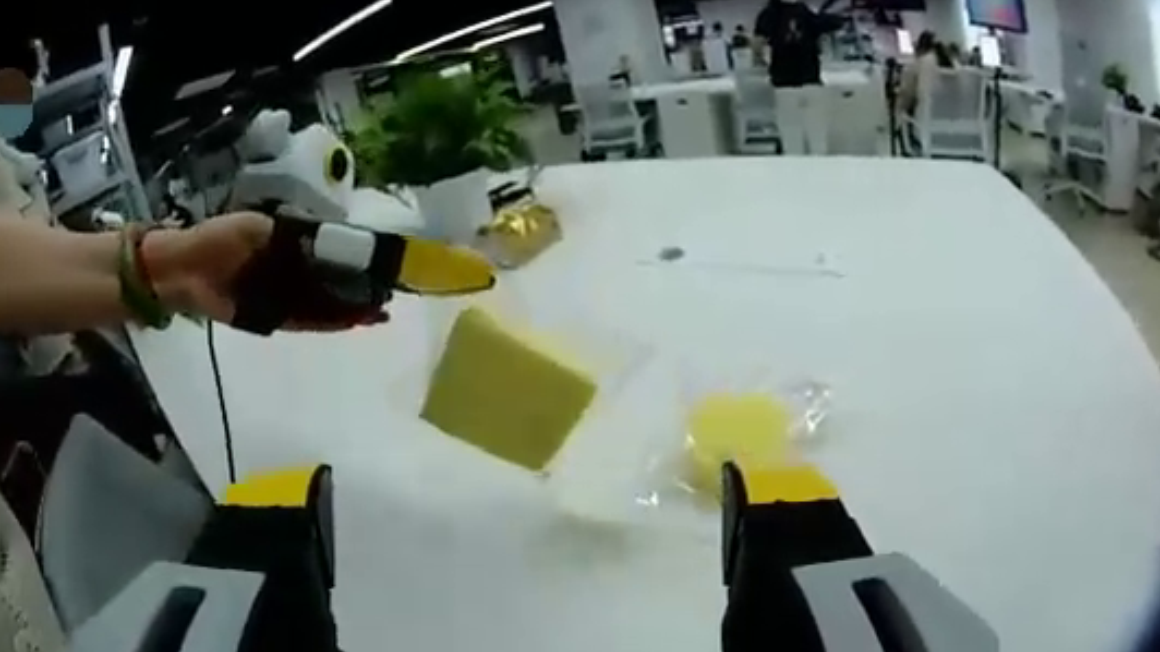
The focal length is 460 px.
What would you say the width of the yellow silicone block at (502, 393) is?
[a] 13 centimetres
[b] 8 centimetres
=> [b] 8 centimetres
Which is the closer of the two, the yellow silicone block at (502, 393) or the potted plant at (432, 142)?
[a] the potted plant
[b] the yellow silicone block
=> [b] the yellow silicone block
